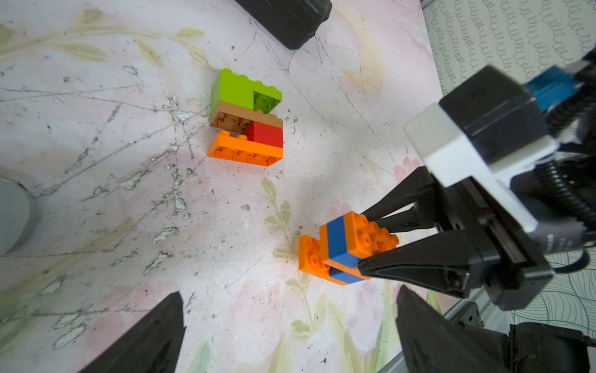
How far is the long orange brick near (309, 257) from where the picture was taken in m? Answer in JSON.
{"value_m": 0.212}
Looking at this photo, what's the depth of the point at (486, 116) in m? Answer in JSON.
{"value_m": 0.096}
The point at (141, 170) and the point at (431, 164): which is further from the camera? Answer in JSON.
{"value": "point at (141, 170)"}
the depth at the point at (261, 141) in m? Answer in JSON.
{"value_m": 0.202}
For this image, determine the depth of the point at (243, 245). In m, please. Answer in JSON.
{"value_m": 0.207}
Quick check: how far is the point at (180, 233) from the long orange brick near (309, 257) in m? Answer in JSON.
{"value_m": 0.114}
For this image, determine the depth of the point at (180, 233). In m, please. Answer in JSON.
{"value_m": 0.178}
